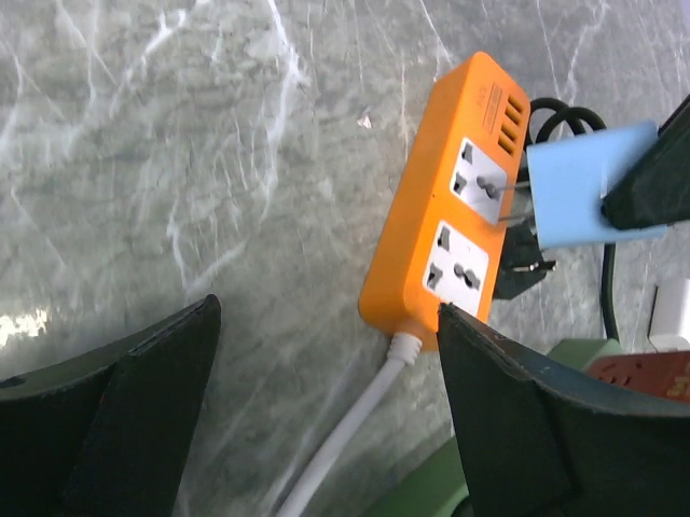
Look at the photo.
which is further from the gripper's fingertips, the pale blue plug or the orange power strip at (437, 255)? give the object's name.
The pale blue plug
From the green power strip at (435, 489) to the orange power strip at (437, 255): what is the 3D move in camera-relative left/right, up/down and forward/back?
0.002m right, 0.096m up, 0.008m forward
